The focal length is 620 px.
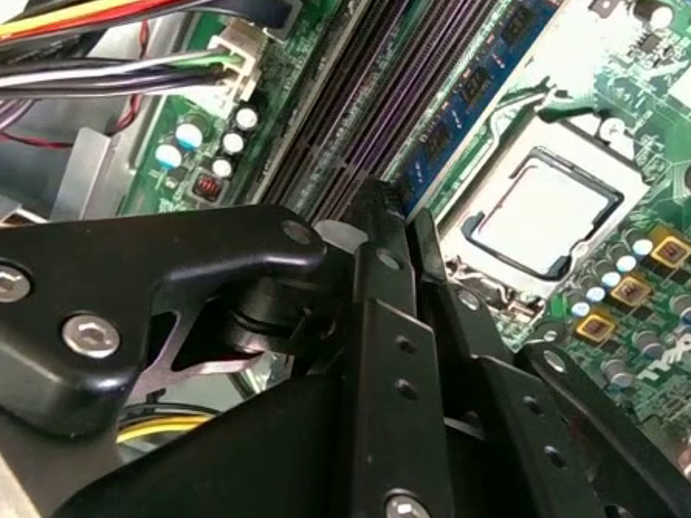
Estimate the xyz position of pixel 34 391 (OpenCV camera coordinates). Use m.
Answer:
(-0.035, 0.015, 0.068)

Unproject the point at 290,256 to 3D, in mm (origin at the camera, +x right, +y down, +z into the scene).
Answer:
(-10, 0, 111)

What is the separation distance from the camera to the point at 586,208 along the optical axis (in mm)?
192

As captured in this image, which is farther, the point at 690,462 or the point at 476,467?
the point at 690,462

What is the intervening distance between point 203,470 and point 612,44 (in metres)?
0.159

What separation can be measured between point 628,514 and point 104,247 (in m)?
0.093

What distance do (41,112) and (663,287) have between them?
220 millimetres

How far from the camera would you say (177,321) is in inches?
3.85

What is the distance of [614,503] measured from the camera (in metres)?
0.102

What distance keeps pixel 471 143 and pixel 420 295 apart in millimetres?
71

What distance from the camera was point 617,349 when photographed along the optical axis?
230 millimetres

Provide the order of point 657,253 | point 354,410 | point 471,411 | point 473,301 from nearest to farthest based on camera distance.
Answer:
1. point 354,410
2. point 471,411
3. point 473,301
4. point 657,253

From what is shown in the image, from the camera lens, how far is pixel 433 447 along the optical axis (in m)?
0.077

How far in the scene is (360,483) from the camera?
6.7 cm

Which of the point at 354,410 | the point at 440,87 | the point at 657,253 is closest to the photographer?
the point at 354,410

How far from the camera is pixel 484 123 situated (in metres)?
0.183

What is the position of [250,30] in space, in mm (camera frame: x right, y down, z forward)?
(-25, -59, 159)

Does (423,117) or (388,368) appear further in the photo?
(423,117)

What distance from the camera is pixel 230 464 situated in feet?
0.231

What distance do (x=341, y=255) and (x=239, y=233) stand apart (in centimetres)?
2.7

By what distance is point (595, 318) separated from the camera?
21.2 cm

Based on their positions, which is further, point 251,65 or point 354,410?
point 251,65

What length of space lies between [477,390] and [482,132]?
10.4 centimetres
